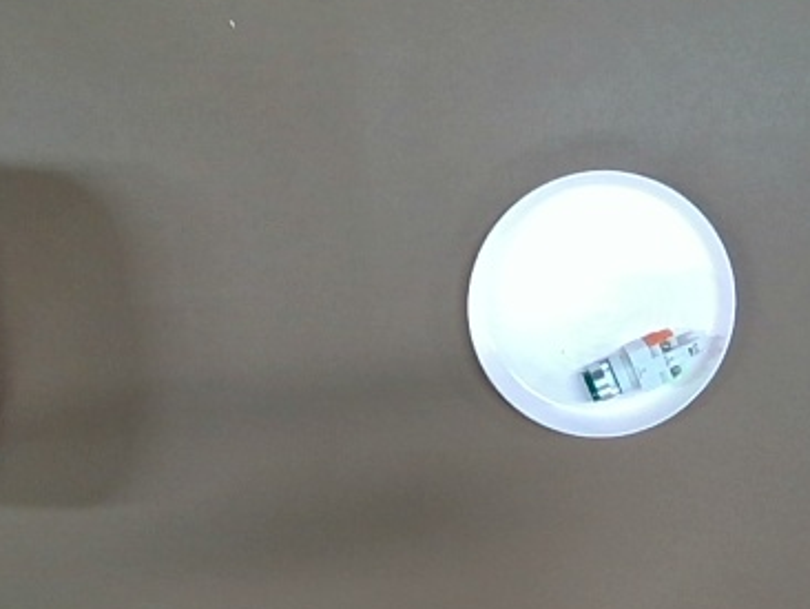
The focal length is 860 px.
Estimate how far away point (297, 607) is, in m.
0.67
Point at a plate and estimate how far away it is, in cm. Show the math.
Position in the image: (578, 271)
Edges: (468, 304), (735, 304)
Span in the image = 735 - 468 = 267 px
Physical span ≈ 18.6 cm
Distance = focal length × physical span / span in the image = 860 × 18.6 / 267 = 59.9 cm
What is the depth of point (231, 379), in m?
0.64
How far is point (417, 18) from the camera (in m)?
0.58
